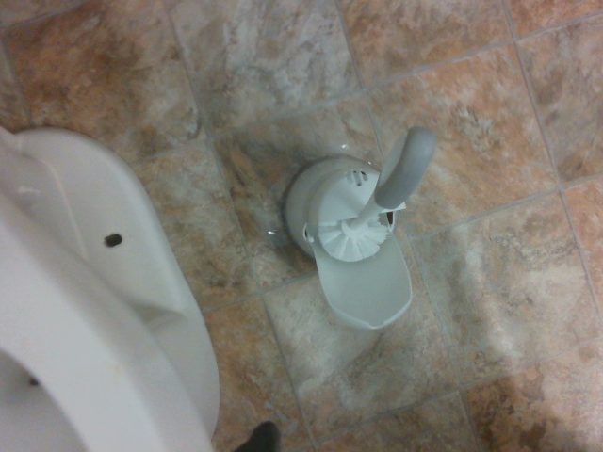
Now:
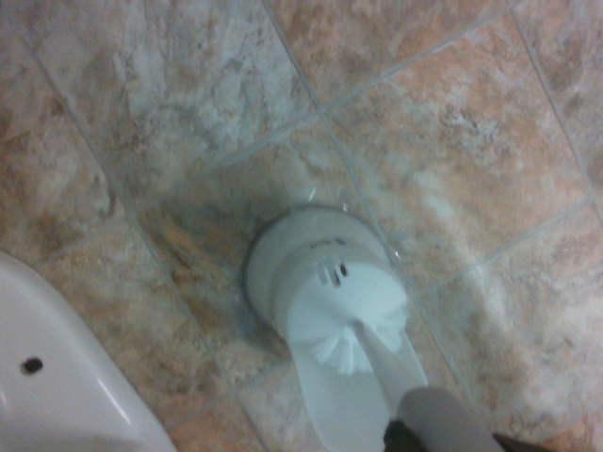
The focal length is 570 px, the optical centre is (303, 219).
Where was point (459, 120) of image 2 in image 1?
[465, 113]
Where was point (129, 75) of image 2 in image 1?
[231, 40]
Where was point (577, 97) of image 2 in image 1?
[555, 112]
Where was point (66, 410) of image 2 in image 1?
[133, 278]
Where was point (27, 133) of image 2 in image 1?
[150, 67]
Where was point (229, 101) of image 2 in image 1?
[298, 71]
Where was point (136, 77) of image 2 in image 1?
[236, 43]
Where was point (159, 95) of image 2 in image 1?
[249, 57]
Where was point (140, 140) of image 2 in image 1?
[228, 88]
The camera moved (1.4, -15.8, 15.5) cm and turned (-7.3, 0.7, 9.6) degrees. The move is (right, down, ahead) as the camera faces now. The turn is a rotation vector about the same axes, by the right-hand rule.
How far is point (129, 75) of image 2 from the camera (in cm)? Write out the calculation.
In image 1: (231, 40)
Lens distortion: small
Corrected for the turn = (231, 40) rotated by (7.3, -0.7, -9.6) degrees = (184, -27)
Parallax in y = -27 − 75 = -102 px
Pixels from centre = -27 − 219 = -246 px
Depth = (focal length × move down − pixels from centre × move ahead) / parallax = (570 × (-15.8) − (-246) × 15.5) / (-102) = (-9006 − (-3813)) / (-102) = -5193 / (-102) = 50.9 cm
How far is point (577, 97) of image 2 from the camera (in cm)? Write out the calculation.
In image 1: (555, 112)
Lens distortion: small
Corrected for the turn = (555, 112) rotated by (7.3, -0.7, -9.6) degrees = (528, -6)
Parallax in y = -6 − 97 = -103 px
Pixels from centre = -6 − 219 = -225 px
Depth = (focal length × move down − pixels from centre × move ahead) / parallax = (570 × (-15.8) − (-225) × 15.5) / (-103) = (-9006 − (-3487.5)) / (-103) = -5518.5 / (-103) = 53.6 cm
